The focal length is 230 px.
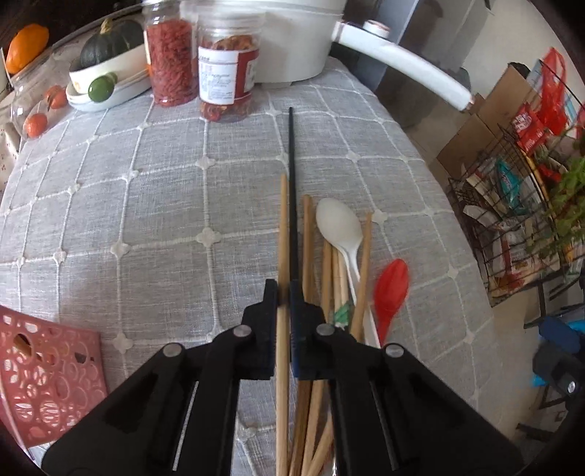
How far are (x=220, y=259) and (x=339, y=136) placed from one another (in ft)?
0.58

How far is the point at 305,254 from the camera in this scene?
15.9 cm

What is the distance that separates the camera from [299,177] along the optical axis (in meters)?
0.19

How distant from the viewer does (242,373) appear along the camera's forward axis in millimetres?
65

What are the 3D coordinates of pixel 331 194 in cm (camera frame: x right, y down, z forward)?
(4.3, -3.1, 19.0)

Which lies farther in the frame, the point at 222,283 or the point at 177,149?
the point at 177,149

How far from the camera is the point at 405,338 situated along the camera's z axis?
143 millimetres

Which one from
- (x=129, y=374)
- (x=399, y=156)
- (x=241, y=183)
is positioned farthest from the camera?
(x=399, y=156)

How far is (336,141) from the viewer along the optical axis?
0.22m

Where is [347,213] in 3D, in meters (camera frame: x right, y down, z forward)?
(0.051, -0.013, 0.171)

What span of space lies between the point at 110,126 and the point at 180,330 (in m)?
0.24

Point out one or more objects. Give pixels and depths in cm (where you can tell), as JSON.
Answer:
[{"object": "black chopstick", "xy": [291, 175], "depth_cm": 18.8}, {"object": "squash", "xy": [109, 51]}, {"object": "white spoon", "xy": [338, 223], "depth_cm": 16.5}, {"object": "pink perforated basket", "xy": [44, 370]}, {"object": "wooden chopstick", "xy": [282, 227], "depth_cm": 16.4}, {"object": "red spoon", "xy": [391, 289], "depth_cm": 15.2}]

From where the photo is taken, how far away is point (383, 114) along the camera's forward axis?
0.864 ft

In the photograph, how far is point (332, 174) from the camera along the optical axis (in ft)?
0.66

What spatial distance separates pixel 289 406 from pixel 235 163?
19.3 centimetres

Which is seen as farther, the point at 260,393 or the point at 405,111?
the point at 405,111

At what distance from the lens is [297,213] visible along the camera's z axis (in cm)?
17.6

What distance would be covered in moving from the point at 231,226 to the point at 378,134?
0.21m
